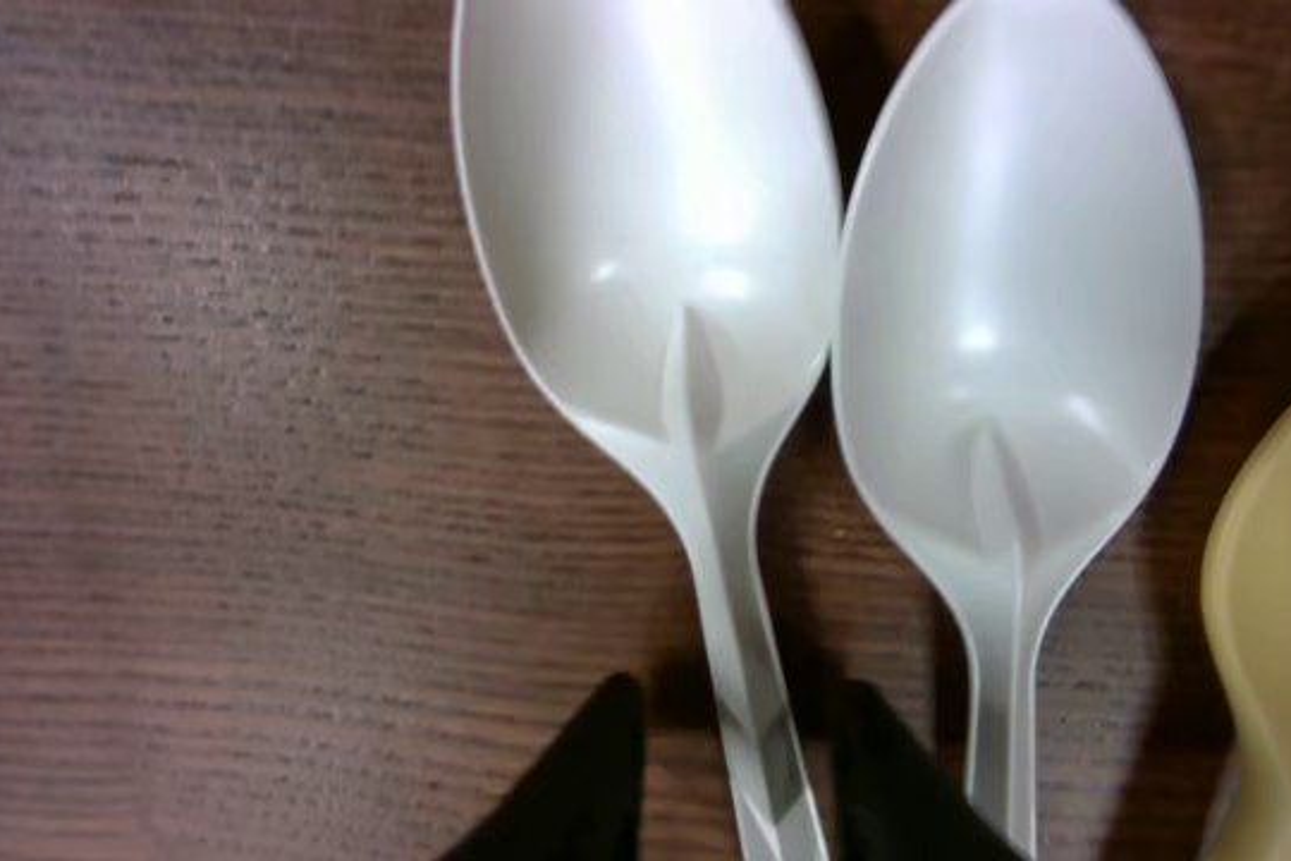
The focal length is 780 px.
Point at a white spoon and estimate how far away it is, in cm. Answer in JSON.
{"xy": [1017, 343], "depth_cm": 8.2}
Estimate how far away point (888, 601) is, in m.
0.098
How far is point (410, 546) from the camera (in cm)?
9.8
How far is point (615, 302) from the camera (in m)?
0.082
